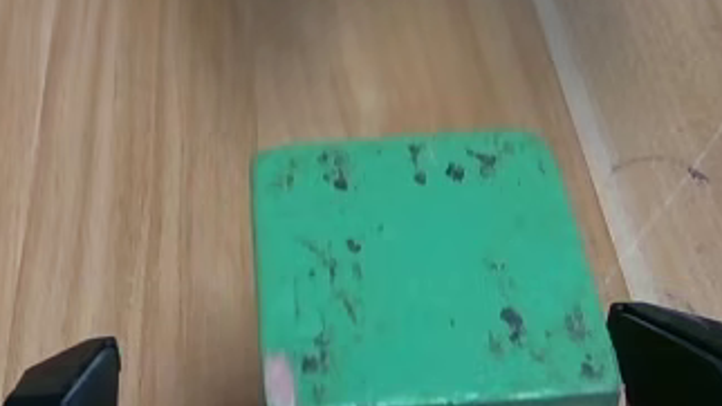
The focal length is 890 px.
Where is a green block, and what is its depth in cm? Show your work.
Pixel: (440, 362)
Edge pixels: (261, 342), (601, 318)
Size in the image = sqrt((601 - 261)^2 + (342 - 318)^2) = 341 px
Real size ≈ 3.9 cm
Distance = focal length * real size / size in the image = 890 * 3.9 / 341 = 10.2 cm
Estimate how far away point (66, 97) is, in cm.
23.9
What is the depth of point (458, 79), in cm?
23.5
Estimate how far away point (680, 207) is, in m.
0.208
